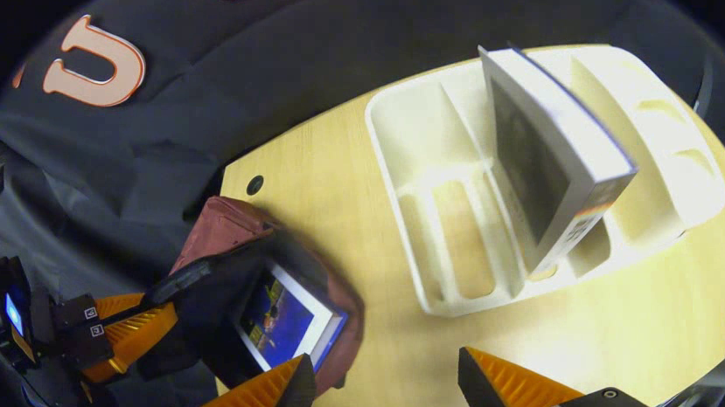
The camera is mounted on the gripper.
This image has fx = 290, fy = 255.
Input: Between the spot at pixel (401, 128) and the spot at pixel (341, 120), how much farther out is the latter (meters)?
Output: 0.310 m
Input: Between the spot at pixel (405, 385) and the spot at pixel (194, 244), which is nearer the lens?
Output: The spot at pixel (405, 385)
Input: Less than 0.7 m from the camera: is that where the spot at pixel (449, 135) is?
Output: Yes
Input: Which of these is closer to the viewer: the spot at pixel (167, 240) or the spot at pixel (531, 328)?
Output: The spot at pixel (531, 328)
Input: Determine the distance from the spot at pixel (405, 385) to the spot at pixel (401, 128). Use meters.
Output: 0.384 m
